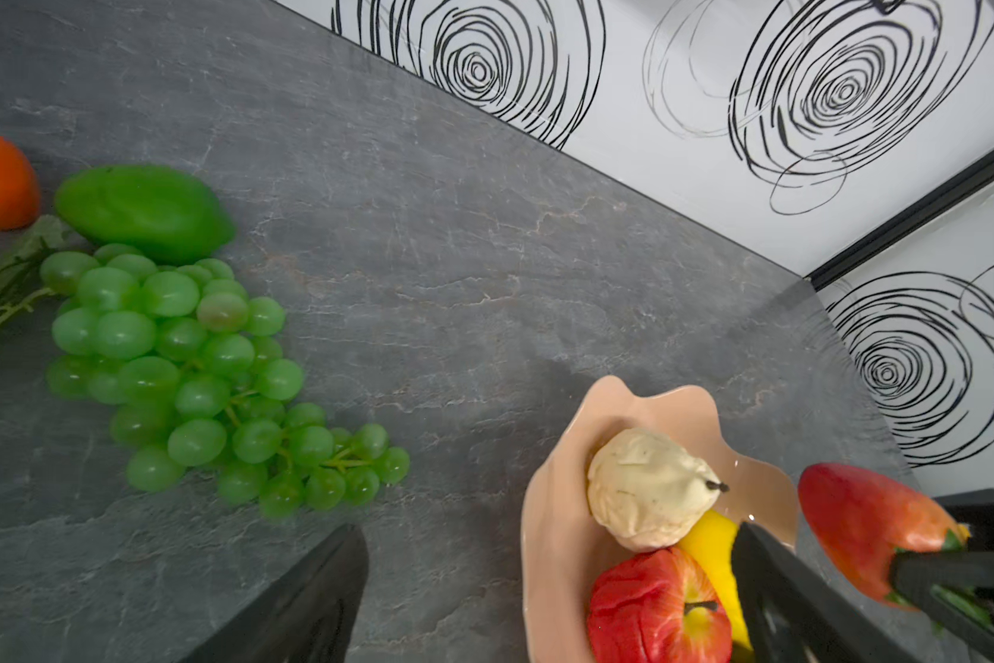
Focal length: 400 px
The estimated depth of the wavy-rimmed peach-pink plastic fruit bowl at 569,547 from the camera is 24.7 centimetres.
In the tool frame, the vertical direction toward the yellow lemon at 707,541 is down.
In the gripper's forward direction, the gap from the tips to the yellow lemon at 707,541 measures 10.2 centimetres.
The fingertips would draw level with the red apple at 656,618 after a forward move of 5.3 centimetres.
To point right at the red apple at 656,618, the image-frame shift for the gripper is down.
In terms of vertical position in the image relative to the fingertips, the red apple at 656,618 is further down.
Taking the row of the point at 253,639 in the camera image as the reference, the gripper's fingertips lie above it.
